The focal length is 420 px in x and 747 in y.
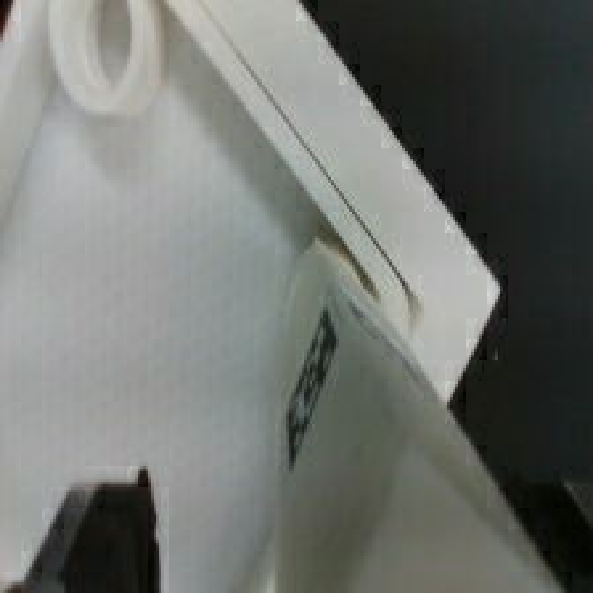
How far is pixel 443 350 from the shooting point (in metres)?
0.157

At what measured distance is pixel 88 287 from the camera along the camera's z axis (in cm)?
18.1

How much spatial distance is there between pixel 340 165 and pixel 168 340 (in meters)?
0.088

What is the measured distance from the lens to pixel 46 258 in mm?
180

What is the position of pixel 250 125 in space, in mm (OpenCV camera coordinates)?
(-21, -39, 172)

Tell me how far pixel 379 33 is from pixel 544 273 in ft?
0.299

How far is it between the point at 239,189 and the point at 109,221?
56mm

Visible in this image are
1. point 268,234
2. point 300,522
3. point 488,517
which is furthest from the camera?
point 268,234

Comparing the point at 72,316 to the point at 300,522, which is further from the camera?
the point at 72,316

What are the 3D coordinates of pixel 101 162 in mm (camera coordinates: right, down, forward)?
(-83, -30, 175)

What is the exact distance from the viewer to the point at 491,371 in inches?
7.30

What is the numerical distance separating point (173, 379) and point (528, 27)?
0.170 m

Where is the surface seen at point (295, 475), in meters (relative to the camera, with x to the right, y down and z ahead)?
(-0.001, 0.022, 0.088)

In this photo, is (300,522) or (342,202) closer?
(300,522)

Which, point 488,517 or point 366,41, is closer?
point 488,517

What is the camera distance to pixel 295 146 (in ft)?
0.490

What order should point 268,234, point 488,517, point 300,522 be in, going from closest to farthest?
point 488,517 < point 300,522 < point 268,234

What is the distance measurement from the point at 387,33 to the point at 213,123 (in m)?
0.074

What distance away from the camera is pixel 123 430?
189mm

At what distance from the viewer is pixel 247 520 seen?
0.634 feet

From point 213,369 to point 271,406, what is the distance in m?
0.027

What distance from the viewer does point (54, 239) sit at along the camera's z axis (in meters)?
0.179

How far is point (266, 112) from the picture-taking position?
0.148 m
